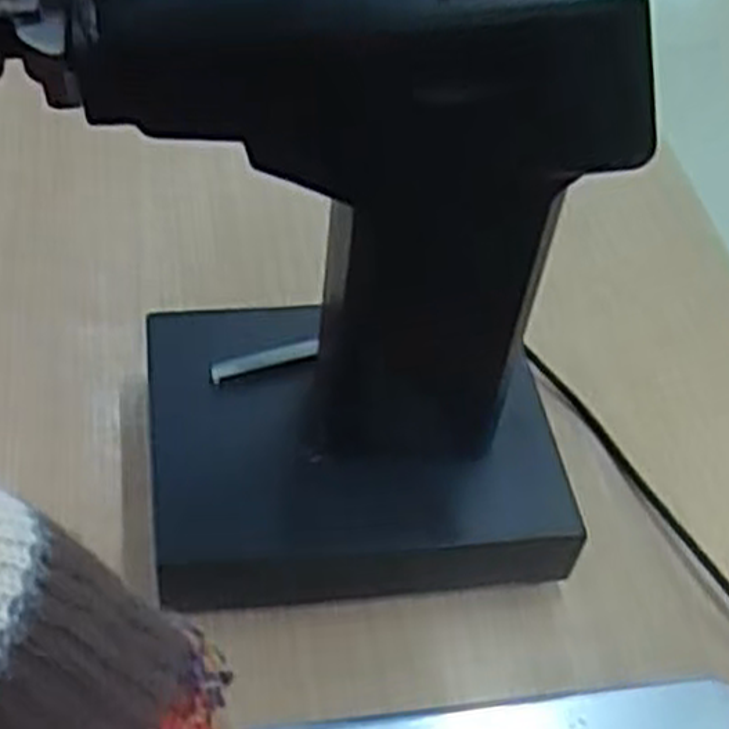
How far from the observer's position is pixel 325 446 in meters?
0.669

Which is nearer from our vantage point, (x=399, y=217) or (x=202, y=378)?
(x=399, y=217)

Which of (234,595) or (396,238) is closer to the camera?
(396,238)

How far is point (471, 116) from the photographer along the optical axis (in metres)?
0.461

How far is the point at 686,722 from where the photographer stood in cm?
51.4

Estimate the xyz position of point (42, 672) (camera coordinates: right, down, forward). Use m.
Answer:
(-0.094, 0.090, 0.316)

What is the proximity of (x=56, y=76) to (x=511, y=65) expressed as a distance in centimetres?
18.7

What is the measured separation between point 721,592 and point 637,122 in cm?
34.8

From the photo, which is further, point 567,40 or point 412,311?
point 412,311

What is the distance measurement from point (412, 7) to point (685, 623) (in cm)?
41.1

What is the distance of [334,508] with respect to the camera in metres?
0.659

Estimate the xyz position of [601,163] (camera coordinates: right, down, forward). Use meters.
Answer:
(0.106, -0.091, 0.499)

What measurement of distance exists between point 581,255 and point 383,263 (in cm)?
26.5

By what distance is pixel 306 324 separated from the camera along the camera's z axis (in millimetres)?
724

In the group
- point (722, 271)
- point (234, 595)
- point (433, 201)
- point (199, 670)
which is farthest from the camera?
point (722, 271)

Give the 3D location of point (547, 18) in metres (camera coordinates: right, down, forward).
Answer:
(0.074, -0.141, 0.450)

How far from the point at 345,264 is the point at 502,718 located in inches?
9.18

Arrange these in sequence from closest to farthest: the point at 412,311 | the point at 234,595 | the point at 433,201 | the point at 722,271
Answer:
the point at 433,201
the point at 412,311
the point at 234,595
the point at 722,271

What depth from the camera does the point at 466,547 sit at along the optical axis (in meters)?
0.641

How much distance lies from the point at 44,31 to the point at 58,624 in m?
0.246

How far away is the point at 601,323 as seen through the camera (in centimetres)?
78.1

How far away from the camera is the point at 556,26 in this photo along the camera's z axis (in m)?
0.450

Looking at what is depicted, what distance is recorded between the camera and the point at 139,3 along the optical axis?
449mm
